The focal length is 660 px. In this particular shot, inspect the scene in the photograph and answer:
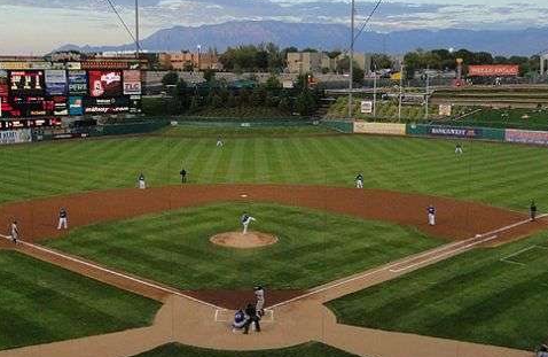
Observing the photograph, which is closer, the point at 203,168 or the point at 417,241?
the point at 417,241

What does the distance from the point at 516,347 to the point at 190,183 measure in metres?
31.1

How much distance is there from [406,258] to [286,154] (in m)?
36.3

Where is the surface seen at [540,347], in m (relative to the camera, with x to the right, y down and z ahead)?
(7.73, 4.90, 19.36)

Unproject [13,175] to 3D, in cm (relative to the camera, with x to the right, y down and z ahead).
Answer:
(-2055, -27, 5085)

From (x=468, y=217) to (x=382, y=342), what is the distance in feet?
60.8

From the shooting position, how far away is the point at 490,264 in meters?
28.1

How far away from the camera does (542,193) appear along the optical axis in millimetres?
43808

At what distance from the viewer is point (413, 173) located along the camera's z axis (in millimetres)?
51843

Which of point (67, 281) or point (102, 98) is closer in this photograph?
point (67, 281)

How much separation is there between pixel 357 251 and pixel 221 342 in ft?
36.4

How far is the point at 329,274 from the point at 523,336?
786 cm

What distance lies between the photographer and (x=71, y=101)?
67.0 metres

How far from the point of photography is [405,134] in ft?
260

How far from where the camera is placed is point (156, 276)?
26039mm

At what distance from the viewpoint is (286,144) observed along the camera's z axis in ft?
239

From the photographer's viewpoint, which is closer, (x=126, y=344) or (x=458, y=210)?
(x=126, y=344)

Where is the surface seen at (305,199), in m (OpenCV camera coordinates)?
(1.98, 1.31, 41.65)

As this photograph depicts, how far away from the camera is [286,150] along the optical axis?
6696cm

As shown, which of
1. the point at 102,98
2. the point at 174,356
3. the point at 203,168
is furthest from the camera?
the point at 102,98

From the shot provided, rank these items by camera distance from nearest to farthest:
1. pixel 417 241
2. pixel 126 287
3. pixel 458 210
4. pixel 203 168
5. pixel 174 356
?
1. pixel 174 356
2. pixel 126 287
3. pixel 417 241
4. pixel 458 210
5. pixel 203 168

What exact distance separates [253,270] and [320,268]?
276 cm

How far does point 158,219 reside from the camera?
3561 cm
